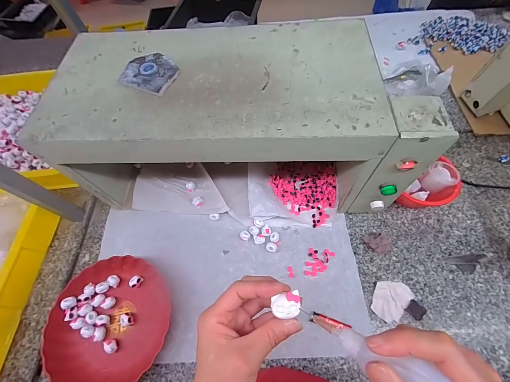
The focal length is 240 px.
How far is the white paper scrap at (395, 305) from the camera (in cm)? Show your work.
Edge pixels: (401, 282), (378, 317)
Real size: about 8.5 cm
Size in the image = sqrt((401 - 378)^2 + (317 - 282)^2) = 42 px
Distance from the camera = focal length * real size / size in the image = 240 * 8.5 / 42 = 48.6 cm
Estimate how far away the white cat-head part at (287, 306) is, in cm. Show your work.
Edge pixels: (270, 305), (301, 305)
Real size: about 2.7 cm
Size in the image = 301 - 270 = 31 px
Distance from the camera = focal length * real size / size in the image = 240 * 2.7 / 31 = 20.9 cm
